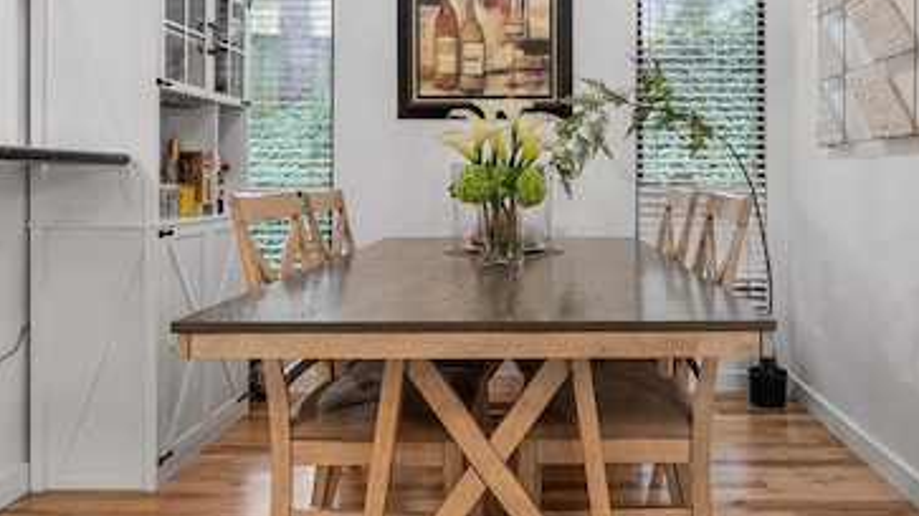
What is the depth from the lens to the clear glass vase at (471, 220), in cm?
254.3
